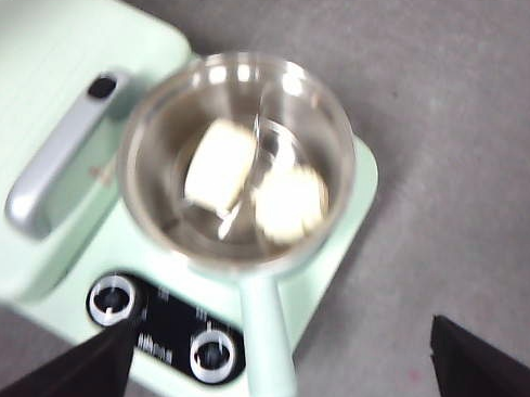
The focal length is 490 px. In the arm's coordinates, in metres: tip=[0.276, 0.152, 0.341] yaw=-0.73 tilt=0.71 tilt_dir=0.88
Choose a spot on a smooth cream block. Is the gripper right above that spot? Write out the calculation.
Smooth cream block: at (221, 167)
Going straight down, the gripper lands at: (290, 365)
Error right in the picture ≈ -0.047 m
Error up in the picture ≈ 0.127 m
Picture right, in the arm's axes = (cos(yaw), sin(yaw)) = (cos(-0.73), sin(-0.73)) = (0.745, -0.667)
Picture up, in the arm's axes = (-sin(yaw), cos(yaw)) = (0.667, 0.745)
Move = error right × picture right + error up × picture up = -0.047 × (0.745, -0.667) + 0.127 × (0.667, 0.745) = (0.050, 0.126) m
Goal = tip + move = (0.276, 0.152) + (0.050, 0.126) = (0.326, 0.278) m
Length of the move = √(0.050² + 0.126²) = 0.136 m
Lined up (within 0.02 m)? 0.136 ≥ 0.02, so no
